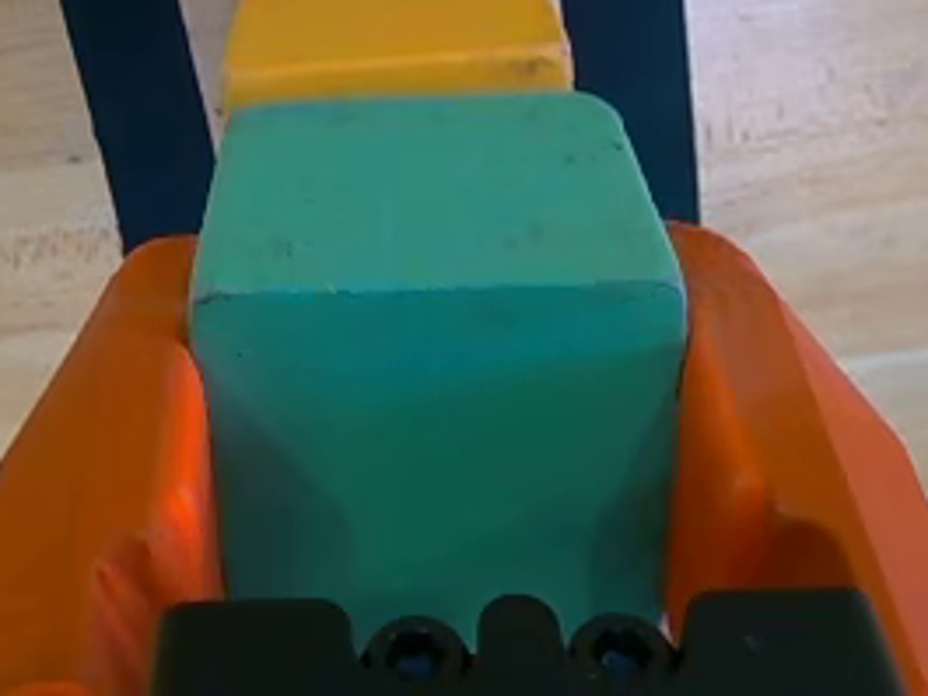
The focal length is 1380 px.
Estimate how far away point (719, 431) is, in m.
0.108
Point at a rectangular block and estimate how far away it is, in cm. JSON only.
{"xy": [432, 299], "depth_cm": 11.4}
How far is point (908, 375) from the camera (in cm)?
25.1
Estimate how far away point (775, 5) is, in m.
0.225
